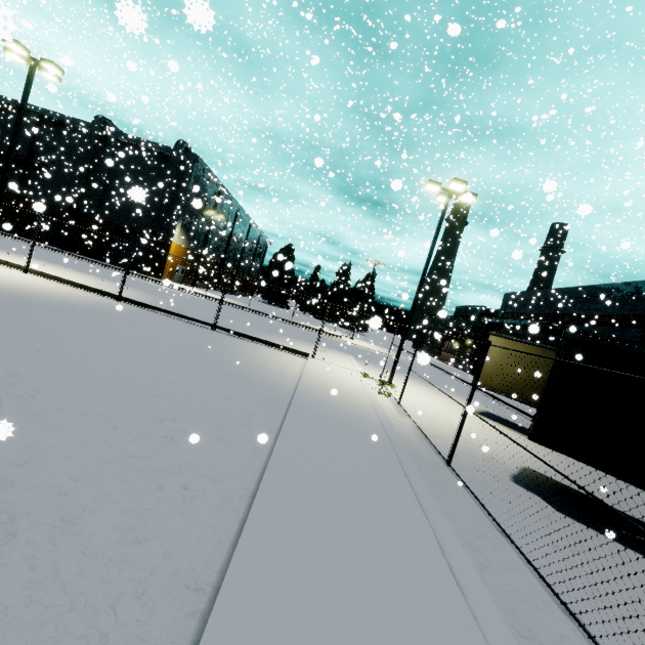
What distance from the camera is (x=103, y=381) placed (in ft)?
21.6

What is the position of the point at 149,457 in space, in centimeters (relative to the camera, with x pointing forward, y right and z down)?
(456, -241, 189)

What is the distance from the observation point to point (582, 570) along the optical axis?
5027 millimetres

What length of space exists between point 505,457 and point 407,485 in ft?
21.1

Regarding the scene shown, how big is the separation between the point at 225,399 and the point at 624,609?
24.4ft

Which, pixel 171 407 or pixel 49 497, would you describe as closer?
pixel 49 497

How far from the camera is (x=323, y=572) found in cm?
327

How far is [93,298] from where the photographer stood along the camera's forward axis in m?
15.3

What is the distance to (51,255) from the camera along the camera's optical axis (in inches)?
1248

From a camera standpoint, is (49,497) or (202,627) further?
(49,497)

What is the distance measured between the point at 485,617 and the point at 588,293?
32142 millimetres

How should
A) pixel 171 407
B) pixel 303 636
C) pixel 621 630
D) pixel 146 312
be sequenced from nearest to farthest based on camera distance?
pixel 303 636 → pixel 621 630 → pixel 171 407 → pixel 146 312

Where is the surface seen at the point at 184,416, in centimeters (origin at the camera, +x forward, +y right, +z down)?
(613, -258, 176)

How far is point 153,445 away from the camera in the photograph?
485 centimetres

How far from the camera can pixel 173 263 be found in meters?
43.2

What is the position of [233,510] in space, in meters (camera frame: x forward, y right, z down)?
(3.99, -1.08, 2.30)

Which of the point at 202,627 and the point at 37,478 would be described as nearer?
the point at 202,627

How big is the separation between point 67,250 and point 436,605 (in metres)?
51.6

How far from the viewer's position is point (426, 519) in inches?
190

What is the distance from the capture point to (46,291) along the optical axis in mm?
13678

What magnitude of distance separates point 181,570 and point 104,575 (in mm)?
611

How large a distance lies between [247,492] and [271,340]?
1396 centimetres

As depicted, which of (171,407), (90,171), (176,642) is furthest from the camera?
(90,171)
